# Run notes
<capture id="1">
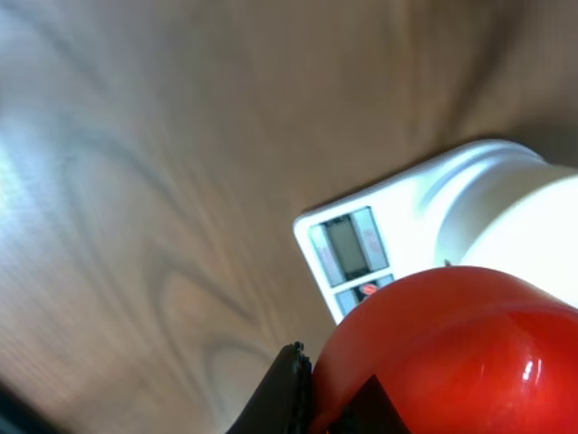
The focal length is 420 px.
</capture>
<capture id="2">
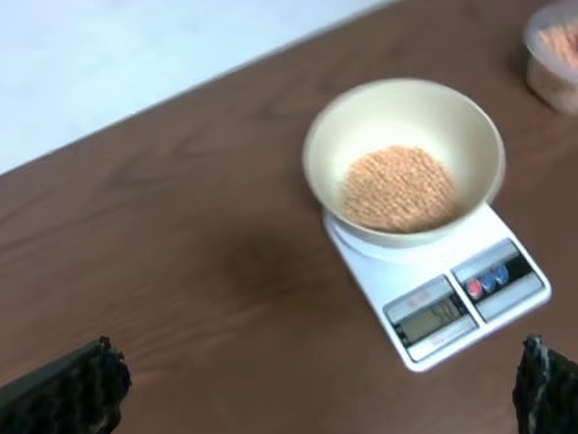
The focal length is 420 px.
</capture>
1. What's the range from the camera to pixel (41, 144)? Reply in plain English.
Pixel (41, 144) lies at roughly 57.5 centimetres from the camera.
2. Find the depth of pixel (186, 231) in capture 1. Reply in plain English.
Measured from the camera, pixel (186, 231) in capture 1 is 32.5 centimetres away.
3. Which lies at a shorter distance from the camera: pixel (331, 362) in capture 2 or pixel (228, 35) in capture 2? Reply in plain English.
Looking at pixel (331, 362) in capture 2 and pixel (228, 35) in capture 2, the camera sits closer to pixel (331, 362) in capture 2.
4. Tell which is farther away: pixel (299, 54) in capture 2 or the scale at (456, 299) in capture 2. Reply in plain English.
Between pixel (299, 54) in capture 2 and the scale at (456, 299) in capture 2, the one lying at greater depth is pixel (299, 54) in capture 2.
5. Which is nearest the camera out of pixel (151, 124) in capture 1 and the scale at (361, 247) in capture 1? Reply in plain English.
For pixel (151, 124) in capture 1 versus the scale at (361, 247) in capture 1, closer to the camera is pixel (151, 124) in capture 1.
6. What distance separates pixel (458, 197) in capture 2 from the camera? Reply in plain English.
The scene depth at pixel (458, 197) in capture 2 is 38.9 centimetres.
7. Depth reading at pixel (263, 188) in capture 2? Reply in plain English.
The distance between the lens and pixel (263, 188) in capture 2 is 49.5 centimetres.
